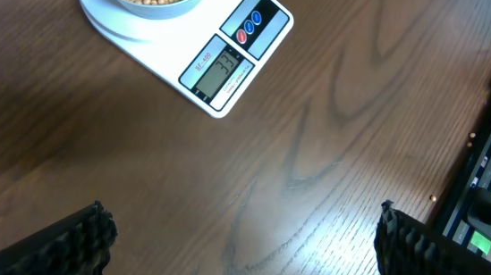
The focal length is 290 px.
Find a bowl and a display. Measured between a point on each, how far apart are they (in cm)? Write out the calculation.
Bowl: pixel (154, 12), depth ≈ 25.9 cm
Display: pixel (224, 65), depth ≈ 31.3 cm
Offset across the image ≈ 6.9 cm
Depth offset = 31.3 - 25.9 = 5.4 cm
Distance = sqrt(offset across the image^2 + depth offset^2) = sqrt(6.9^2 + 5.4^2) = 8.8 cm
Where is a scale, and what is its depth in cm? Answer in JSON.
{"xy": [206, 49], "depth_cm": 30.9}
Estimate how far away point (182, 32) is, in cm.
30.2
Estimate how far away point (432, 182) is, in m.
0.35
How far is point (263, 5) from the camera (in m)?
0.33
